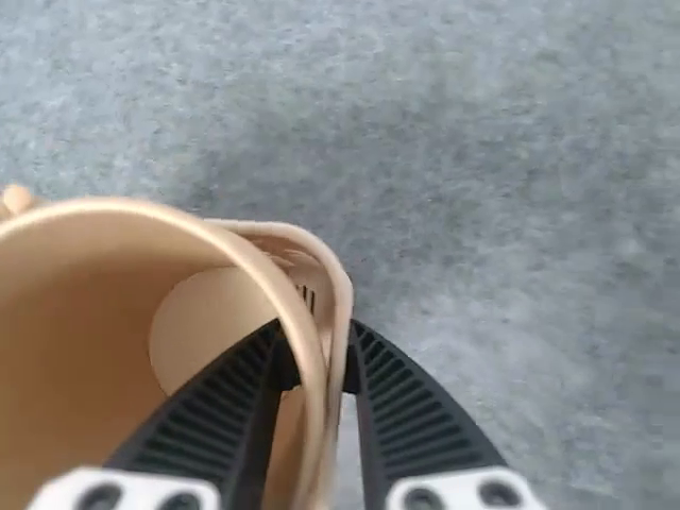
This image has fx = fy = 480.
The distance from the camera to pixel 171,38 exceeds that to pixel 384,391 by 7.2 inches.
The distance from the camera to pixel 578,355 exceeds that to pixel 400,385 by 5.4 inches.
The distance from the camera to pixel 102,58 exceeds that to pixel 487,261 by 1.7 inches.
The range from the camera to pixel 202,79 is 11.1 inches.
The distance of pixel 202,79 from pixel 400,385 is about 9.5 inches.
Pixel 578,355 lies at a distance from pixel 102,58 of about 12.5 inches.
